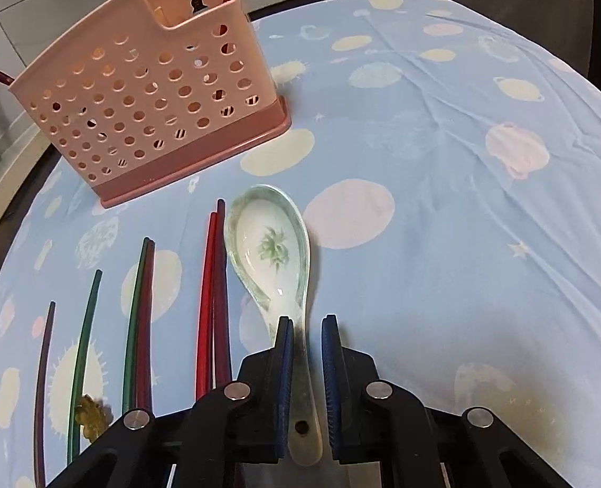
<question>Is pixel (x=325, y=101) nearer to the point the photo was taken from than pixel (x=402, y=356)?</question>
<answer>No</answer>
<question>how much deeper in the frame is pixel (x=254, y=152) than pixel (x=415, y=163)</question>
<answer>5.4 cm</answer>
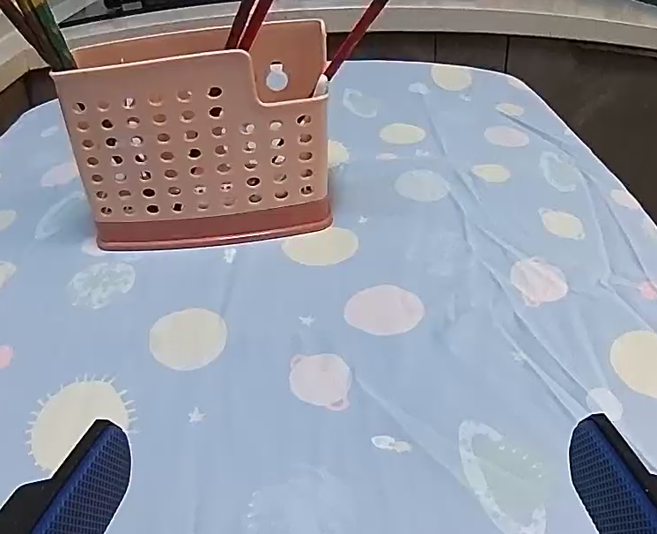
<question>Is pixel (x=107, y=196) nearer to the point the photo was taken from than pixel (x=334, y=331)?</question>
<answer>No</answer>
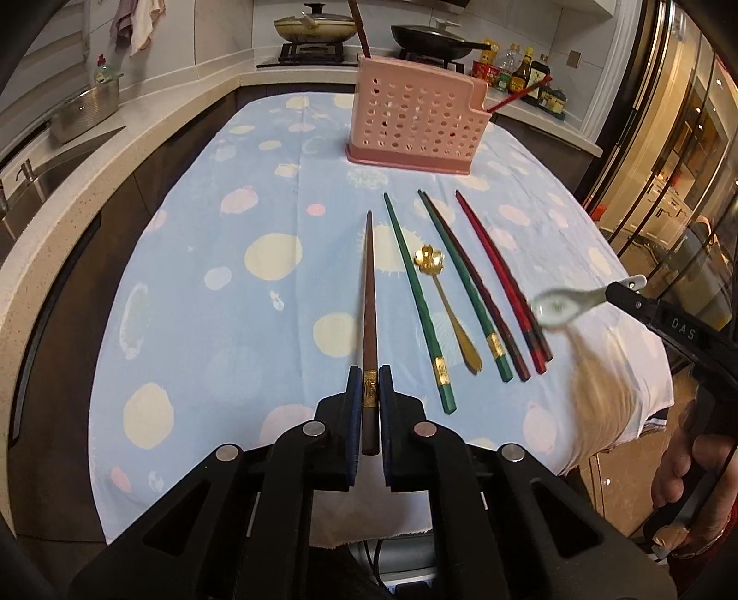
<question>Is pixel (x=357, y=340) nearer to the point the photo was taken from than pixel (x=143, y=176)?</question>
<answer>Yes</answer>
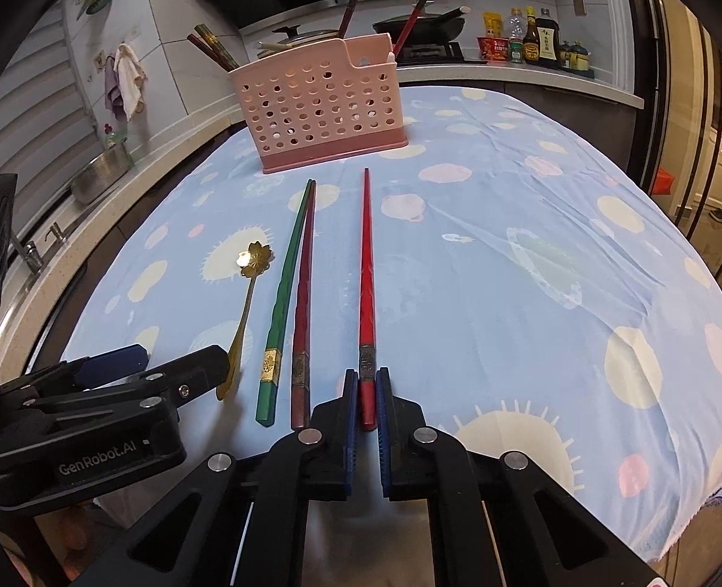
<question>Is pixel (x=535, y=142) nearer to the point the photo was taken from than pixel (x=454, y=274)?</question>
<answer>No</answer>
